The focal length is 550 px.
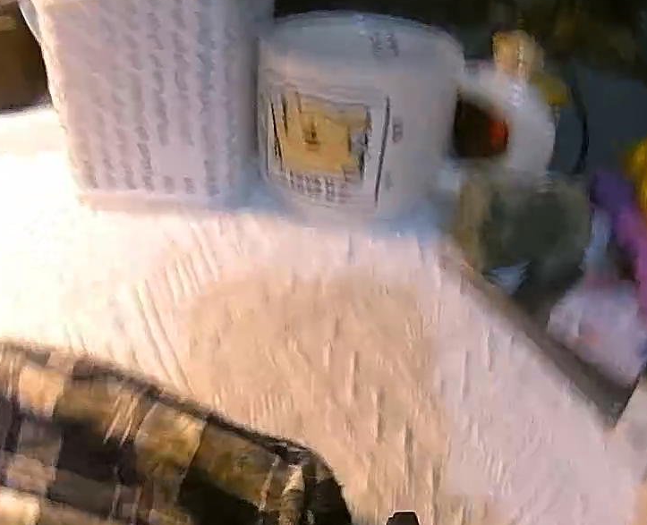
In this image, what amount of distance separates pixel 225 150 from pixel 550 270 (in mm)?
152

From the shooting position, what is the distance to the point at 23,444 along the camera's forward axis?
0.144 metres

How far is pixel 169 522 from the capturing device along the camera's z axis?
130 mm

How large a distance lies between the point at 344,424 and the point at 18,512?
0.106m

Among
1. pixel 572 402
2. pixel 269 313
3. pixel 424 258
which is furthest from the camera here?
pixel 424 258

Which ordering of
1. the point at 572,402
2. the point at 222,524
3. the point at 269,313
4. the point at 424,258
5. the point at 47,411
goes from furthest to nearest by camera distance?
the point at 424,258, the point at 269,313, the point at 572,402, the point at 47,411, the point at 222,524

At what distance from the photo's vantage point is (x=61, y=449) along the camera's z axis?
0.471ft

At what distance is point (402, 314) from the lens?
0.210 meters

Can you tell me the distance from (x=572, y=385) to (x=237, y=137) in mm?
175

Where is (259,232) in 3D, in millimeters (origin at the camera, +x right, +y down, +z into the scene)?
(-29, -14, 246)

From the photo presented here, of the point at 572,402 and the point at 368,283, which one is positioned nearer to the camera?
the point at 572,402

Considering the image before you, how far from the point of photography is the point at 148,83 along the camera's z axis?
0.221m

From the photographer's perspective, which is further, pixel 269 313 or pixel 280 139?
pixel 280 139

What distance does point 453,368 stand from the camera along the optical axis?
0.623ft

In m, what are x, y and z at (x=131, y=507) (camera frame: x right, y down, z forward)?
(-0.054, 0.065, 0.134)

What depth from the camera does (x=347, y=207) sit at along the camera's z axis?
0.817ft

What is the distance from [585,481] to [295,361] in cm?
10.7

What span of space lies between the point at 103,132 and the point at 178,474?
0.555ft

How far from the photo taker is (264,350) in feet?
0.634

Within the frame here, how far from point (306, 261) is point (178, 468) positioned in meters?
0.114

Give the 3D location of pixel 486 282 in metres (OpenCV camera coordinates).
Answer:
(0.065, 0.007, 0.215)

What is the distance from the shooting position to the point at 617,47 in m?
0.300
